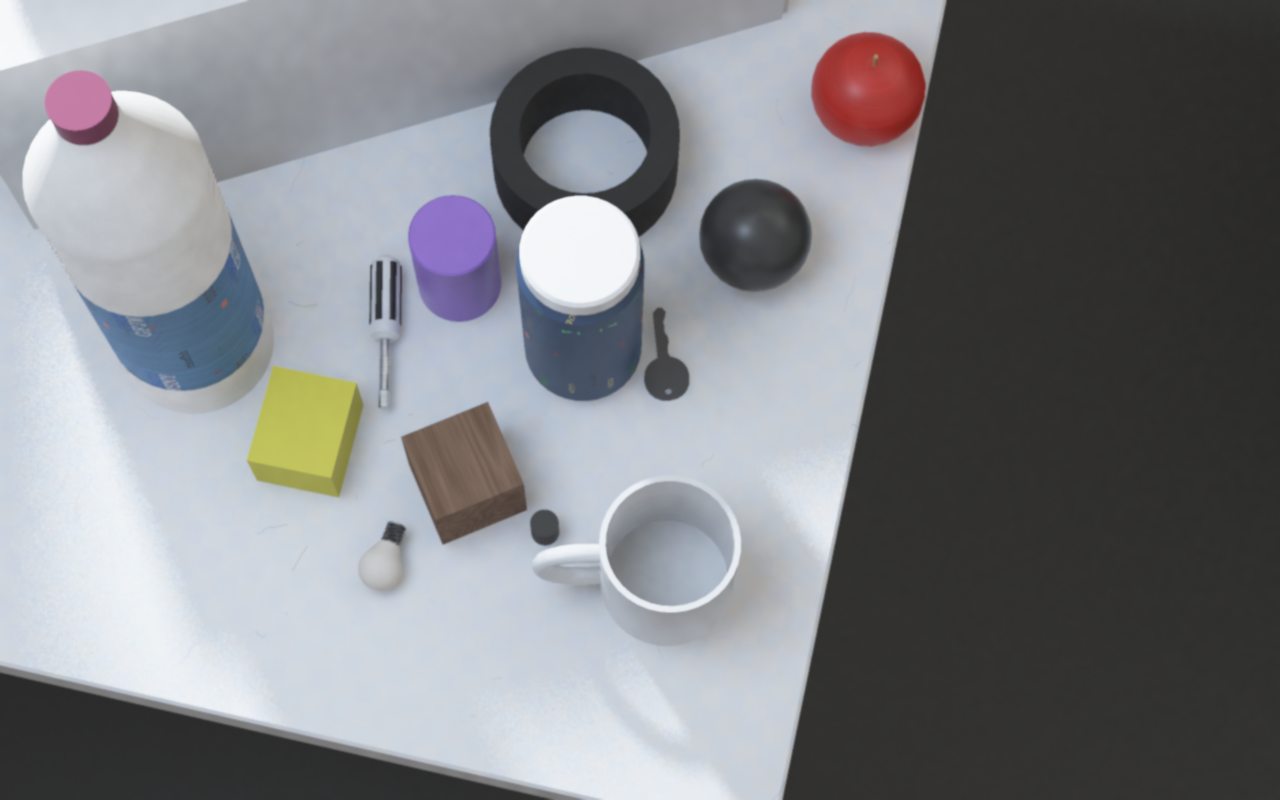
[INFO] closer: the bottle located at (148, 243) or the key located at (665, 366): bottle
[INFO] camera depth of point (214, 141) (m): 1.29
[INFO] point (591, 280) z-depth (m): 1.16
[INFO] depth to point (793, 233) (m): 1.27
[INFO] the block located at (305, 431) depth estimate (m): 1.25
[INFO] farther target (point (1275, 352), the cap located at (544, 527)): point (1275, 352)
